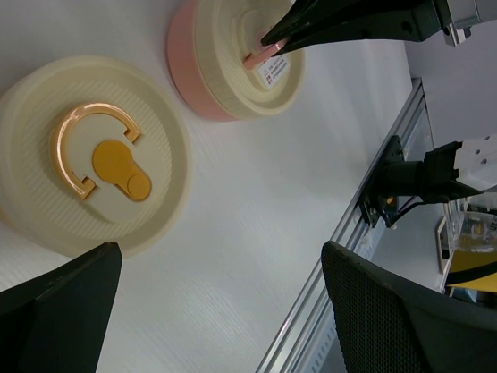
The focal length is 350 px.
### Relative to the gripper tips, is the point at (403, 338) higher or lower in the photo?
The point at (403, 338) is lower in the photo.

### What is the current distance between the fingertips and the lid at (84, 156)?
Distance is 9.4 centimetres.

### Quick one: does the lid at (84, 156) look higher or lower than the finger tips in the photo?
The lid at (84, 156) is higher in the photo.

